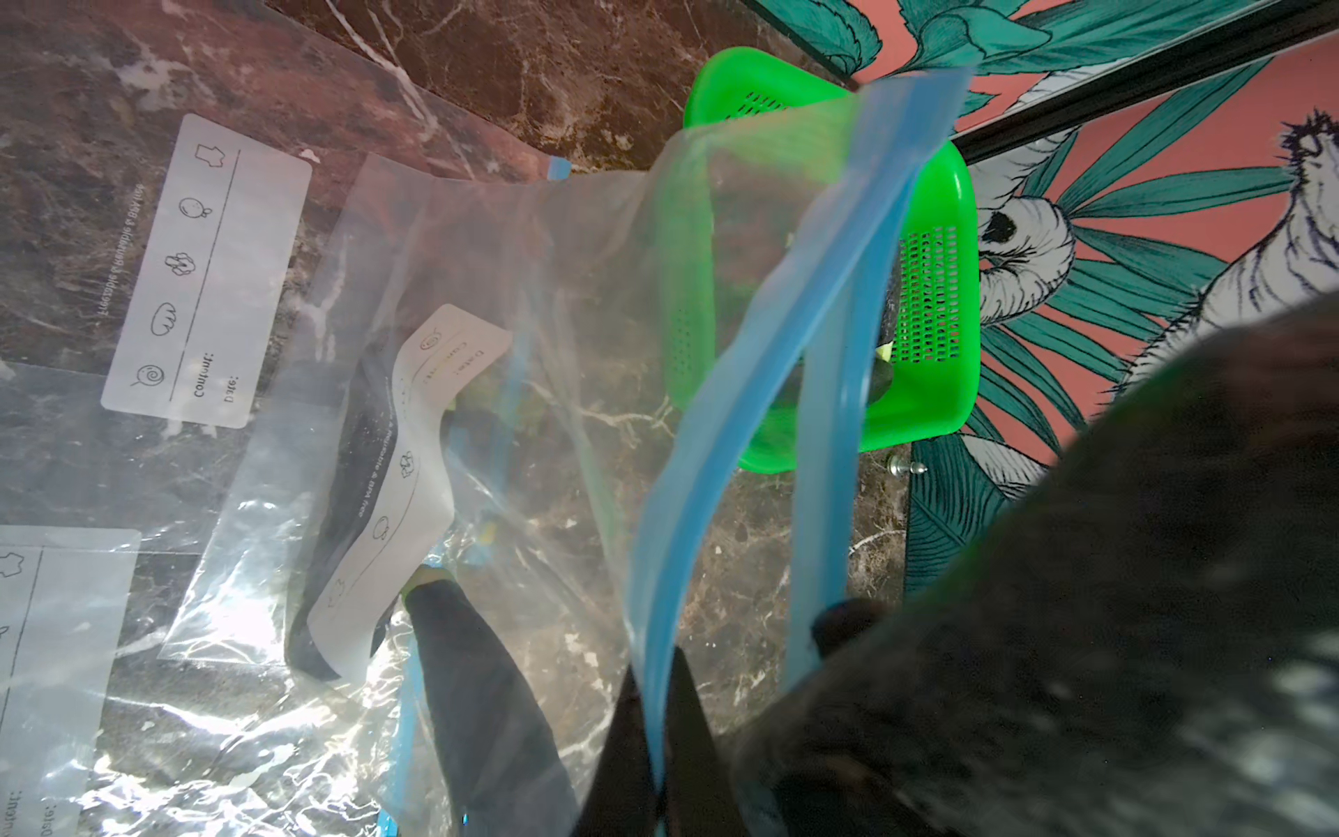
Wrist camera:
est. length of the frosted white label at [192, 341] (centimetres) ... 14
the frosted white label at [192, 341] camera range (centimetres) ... 23
